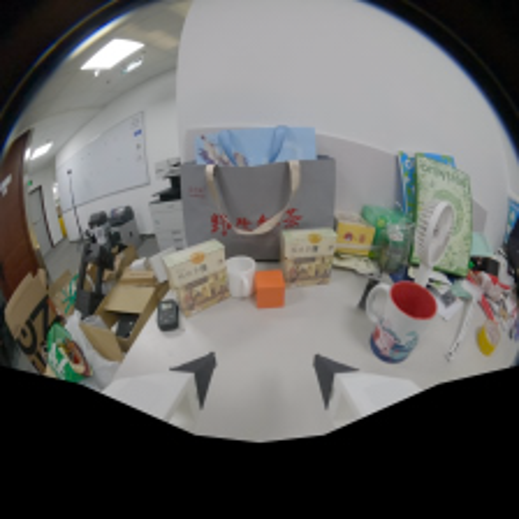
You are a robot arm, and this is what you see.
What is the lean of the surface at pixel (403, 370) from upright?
Approx. 90°
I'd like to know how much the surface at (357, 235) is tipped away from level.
Approx. 89°
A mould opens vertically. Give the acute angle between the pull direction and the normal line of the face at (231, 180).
Approx. 79°
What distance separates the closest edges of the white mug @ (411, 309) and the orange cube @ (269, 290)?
Approx. 5.4 inches
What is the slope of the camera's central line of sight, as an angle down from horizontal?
Approx. 29°
